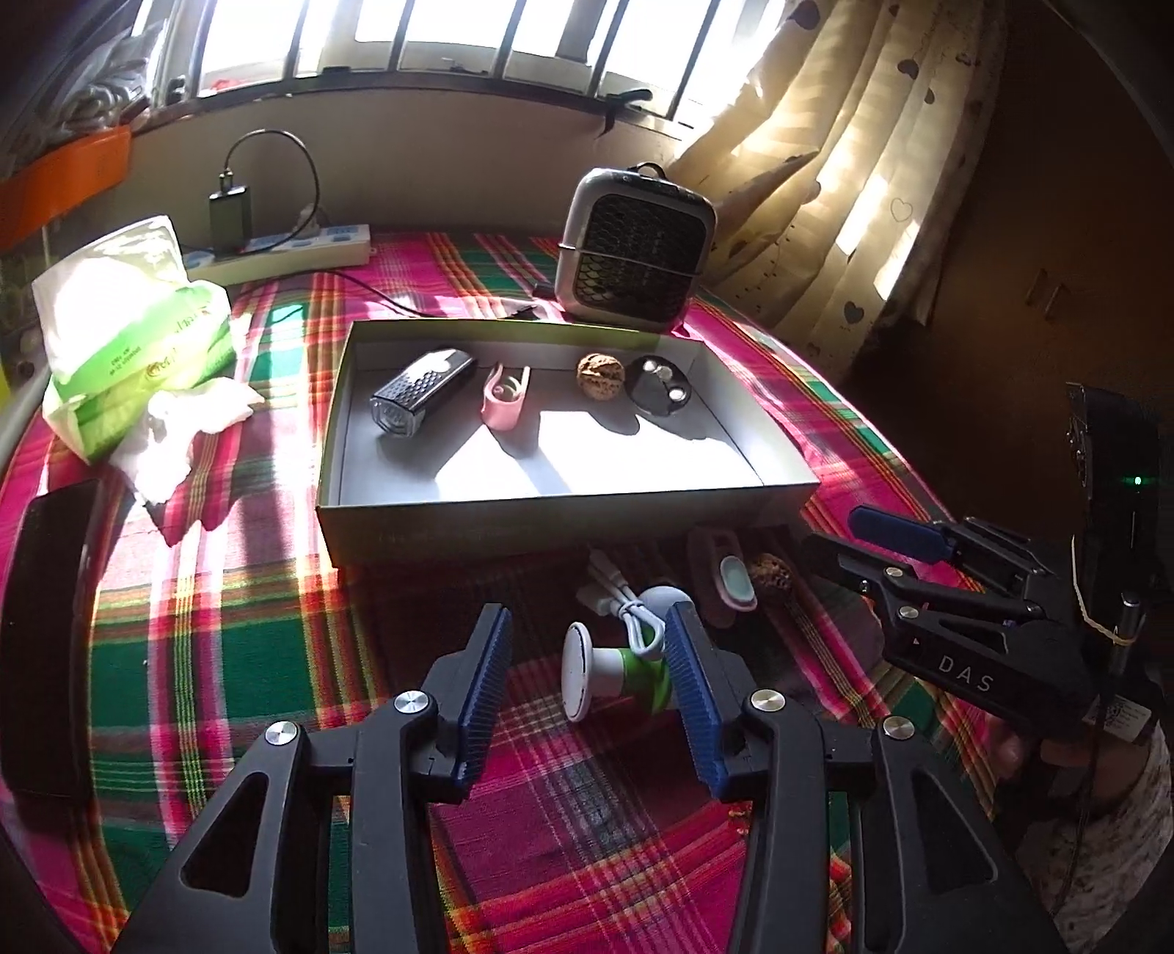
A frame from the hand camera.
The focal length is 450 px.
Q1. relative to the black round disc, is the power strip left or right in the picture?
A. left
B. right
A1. A

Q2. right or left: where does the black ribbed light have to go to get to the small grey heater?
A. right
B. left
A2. A

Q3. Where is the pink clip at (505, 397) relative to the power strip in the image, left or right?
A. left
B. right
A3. B

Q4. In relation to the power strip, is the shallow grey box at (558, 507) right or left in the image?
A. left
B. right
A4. B

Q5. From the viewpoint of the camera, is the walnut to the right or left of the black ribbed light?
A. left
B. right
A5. B

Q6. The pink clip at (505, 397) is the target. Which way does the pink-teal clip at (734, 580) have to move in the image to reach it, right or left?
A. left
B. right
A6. A

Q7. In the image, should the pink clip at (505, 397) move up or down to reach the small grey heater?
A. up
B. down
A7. A

